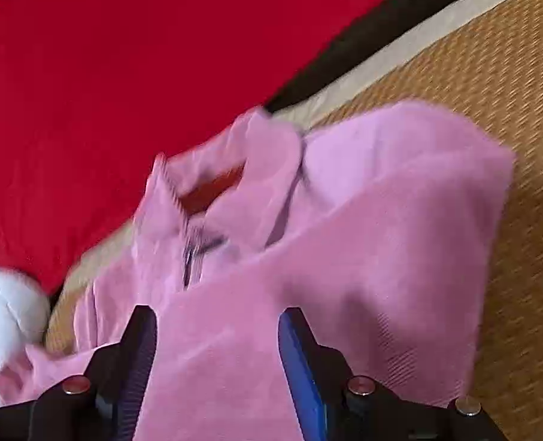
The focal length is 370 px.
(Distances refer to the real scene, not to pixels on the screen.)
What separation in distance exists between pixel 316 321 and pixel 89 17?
1.502 feet

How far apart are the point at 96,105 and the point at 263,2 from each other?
0.876ft

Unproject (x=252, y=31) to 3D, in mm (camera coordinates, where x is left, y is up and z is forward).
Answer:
(13, 184, 327)

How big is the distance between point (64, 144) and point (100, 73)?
0.451ft

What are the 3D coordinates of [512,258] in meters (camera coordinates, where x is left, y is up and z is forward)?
(-0.113, -0.018, 0.144)

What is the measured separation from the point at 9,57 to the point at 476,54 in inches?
25.05

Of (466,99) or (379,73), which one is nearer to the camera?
(466,99)

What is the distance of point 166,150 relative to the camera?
16.76 inches

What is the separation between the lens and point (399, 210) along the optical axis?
0.14 metres

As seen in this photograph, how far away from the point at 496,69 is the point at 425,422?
0.722 ft

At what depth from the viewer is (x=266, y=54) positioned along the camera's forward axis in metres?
0.33

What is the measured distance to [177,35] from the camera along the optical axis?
1.170ft

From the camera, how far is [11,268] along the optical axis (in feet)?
2.13

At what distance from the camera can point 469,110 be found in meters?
0.20

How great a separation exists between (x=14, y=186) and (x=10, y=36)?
28.5cm

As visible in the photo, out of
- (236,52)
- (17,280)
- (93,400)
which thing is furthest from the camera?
(17,280)

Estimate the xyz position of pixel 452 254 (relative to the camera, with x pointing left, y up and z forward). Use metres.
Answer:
(-0.071, -0.013, 0.131)

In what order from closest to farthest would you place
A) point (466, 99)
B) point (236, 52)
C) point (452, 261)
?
point (452, 261) → point (466, 99) → point (236, 52)

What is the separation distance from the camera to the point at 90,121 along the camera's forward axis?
0.45 m

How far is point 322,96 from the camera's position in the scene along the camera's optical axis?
30.9 centimetres

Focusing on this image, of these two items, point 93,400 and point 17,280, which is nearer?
point 93,400

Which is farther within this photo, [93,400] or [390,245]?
[390,245]

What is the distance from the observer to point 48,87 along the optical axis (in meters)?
0.45
